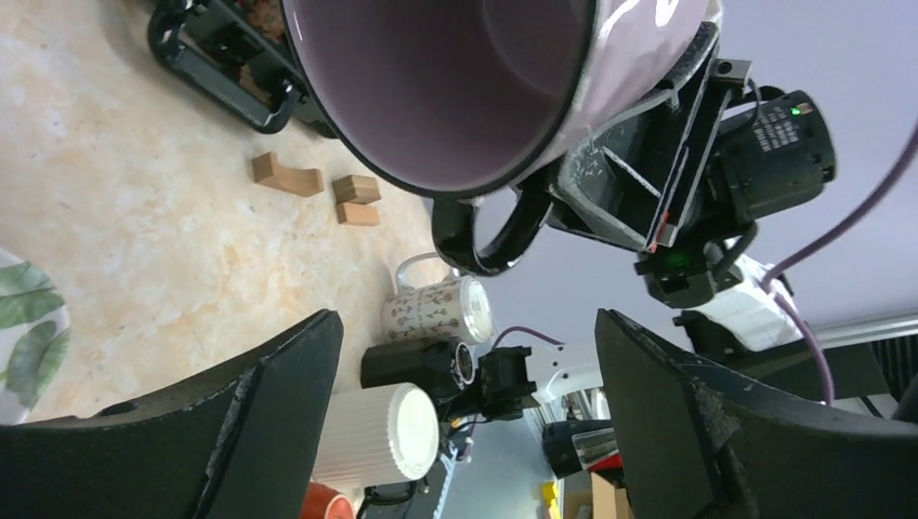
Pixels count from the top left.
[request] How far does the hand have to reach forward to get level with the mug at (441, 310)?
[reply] ~23.9 centimeters
